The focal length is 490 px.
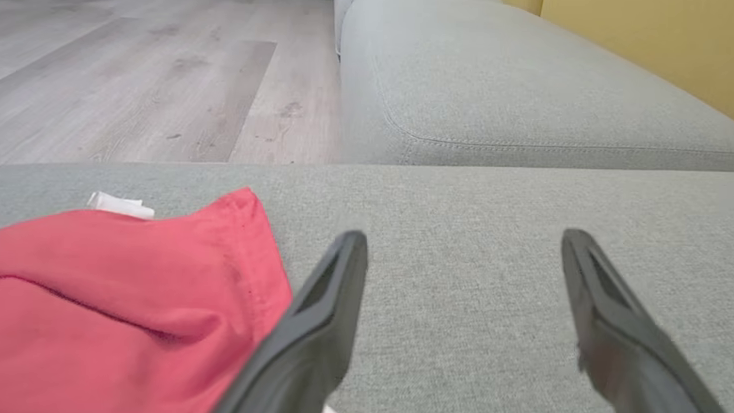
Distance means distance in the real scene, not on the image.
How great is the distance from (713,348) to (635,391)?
0.178 m

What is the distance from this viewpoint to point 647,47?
929 mm

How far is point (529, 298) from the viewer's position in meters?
0.227

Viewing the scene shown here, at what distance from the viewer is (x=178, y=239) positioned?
9.35 inches

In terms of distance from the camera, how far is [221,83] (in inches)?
66.85

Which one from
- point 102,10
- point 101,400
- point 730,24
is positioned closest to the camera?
point 101,400

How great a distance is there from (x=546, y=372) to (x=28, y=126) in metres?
1.464

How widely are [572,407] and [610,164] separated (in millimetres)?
453

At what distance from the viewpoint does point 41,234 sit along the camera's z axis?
0.678 feet

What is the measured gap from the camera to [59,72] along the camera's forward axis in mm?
1701

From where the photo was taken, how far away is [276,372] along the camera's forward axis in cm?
7.1

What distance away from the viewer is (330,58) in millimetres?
2072

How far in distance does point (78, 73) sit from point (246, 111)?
1.995 feet

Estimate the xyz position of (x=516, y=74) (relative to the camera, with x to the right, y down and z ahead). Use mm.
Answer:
(209, -187, 664)

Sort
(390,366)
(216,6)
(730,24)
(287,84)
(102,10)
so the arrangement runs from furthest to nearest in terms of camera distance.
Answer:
(216,6) > (102,10) > (287,84) > (730,24) > (390,366)

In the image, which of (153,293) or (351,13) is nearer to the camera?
(153,293)

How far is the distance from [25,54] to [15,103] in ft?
1.680

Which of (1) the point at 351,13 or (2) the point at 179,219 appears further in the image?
(1) the point at 351,13

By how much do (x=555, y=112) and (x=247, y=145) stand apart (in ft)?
2.911

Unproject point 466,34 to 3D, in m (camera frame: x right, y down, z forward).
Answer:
(0.179, -0.311, 0.866)

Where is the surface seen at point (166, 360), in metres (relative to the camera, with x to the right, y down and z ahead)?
(-0.066, 0.052, 0.177)

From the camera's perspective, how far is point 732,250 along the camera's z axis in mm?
263

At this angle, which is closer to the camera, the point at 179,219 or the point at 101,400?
the point at 101,400
